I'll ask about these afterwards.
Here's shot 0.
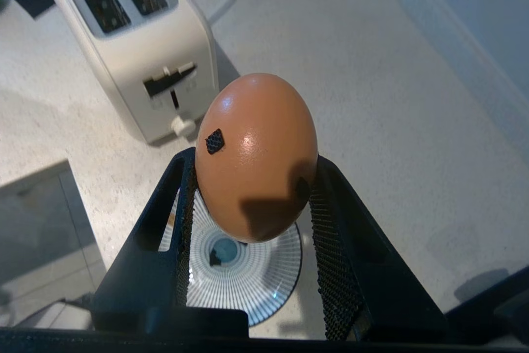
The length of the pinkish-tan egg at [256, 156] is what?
approximately 2.3 in
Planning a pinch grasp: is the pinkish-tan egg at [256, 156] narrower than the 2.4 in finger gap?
yep
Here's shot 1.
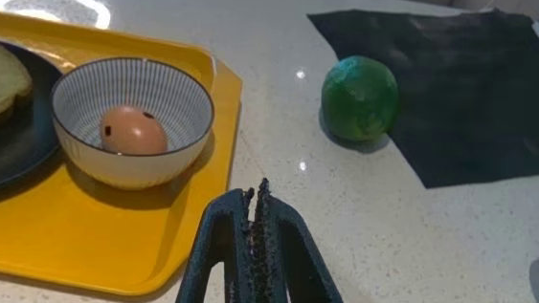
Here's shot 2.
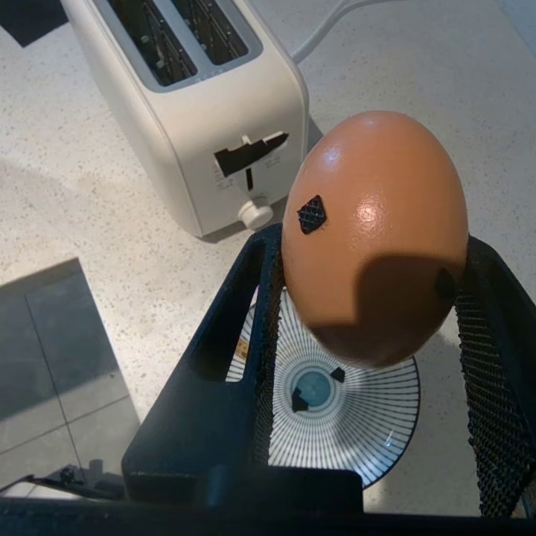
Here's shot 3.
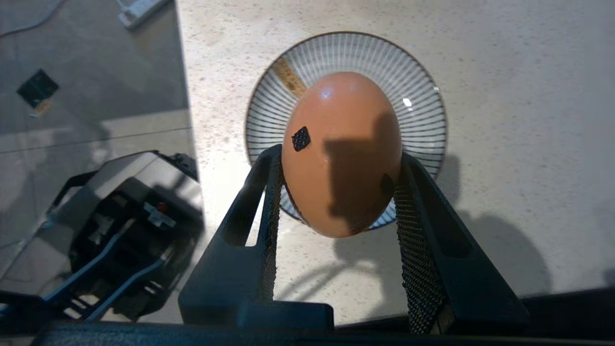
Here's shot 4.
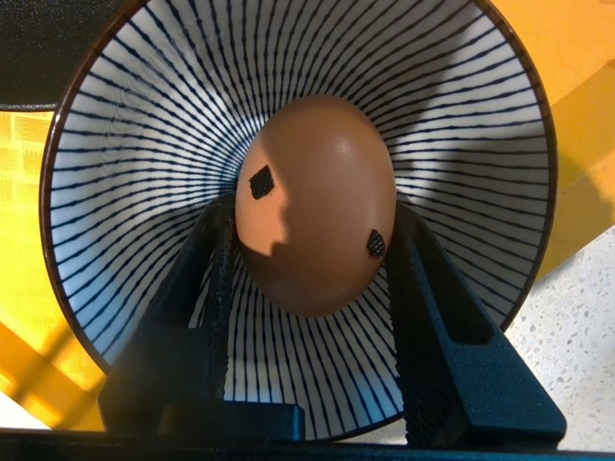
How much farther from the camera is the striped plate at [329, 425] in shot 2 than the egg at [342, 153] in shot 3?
12.8 in
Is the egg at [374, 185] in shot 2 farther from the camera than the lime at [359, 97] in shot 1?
nope
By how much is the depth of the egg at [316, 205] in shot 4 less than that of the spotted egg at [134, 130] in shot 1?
14.0 in
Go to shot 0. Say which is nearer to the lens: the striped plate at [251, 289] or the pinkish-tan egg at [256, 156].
the pinkish-tan egg
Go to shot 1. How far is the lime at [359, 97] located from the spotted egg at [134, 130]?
approximately 7.5 in
